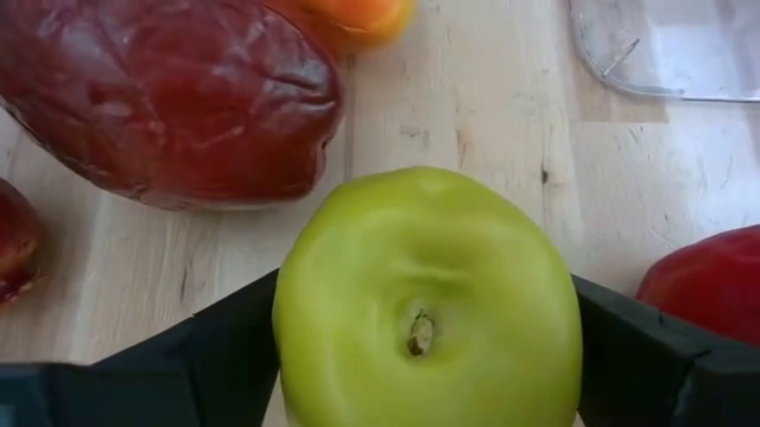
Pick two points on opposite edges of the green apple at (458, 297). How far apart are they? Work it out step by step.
Actual size: about 6.1 cm
Edges: (274, 297), (576, 297)
Apparent size = 576 - 274 = 302 px
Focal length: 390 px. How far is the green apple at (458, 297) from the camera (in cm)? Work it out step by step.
Depth = focal length * actual size / apparent size = 390 * 6.1 / 302 = 7.9 cm
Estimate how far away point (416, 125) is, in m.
0.152
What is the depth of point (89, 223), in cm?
13.5
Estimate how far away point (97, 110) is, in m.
0.083
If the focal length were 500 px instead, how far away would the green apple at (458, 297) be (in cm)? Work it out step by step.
Depth = focal length * actual size / apparent size = 500 * 6.1 / 302 = 10.1 cm
